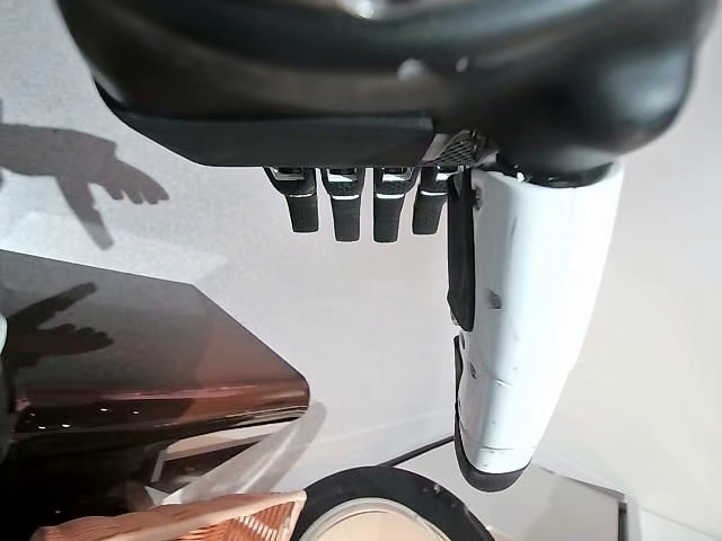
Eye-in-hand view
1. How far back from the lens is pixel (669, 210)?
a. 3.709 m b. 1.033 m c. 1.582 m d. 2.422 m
b.
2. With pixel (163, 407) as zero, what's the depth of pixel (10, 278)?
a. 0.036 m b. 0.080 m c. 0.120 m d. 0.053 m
b.
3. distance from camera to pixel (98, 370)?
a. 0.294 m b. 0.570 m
a.
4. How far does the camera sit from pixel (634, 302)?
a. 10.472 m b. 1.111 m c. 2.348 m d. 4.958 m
b.
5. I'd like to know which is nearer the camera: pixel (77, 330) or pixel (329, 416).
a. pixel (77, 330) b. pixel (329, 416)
a.
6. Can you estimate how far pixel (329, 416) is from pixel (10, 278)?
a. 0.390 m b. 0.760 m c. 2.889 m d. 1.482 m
b.
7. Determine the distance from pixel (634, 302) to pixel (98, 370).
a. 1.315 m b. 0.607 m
a.
